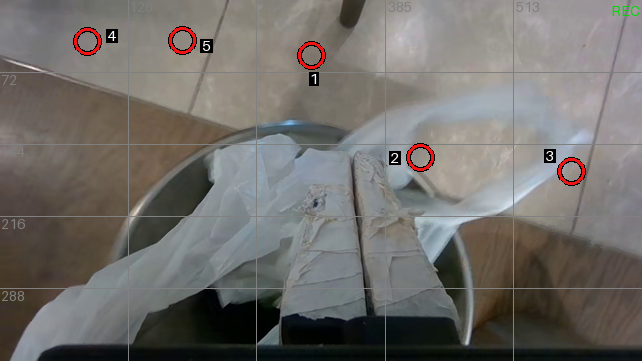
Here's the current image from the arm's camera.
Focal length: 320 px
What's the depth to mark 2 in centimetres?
48.1 centimetres
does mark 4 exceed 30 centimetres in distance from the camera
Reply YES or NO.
YES
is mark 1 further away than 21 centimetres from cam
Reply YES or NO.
YES
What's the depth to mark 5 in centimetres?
46.9 centimetres
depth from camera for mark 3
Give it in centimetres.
49.3 centimetres
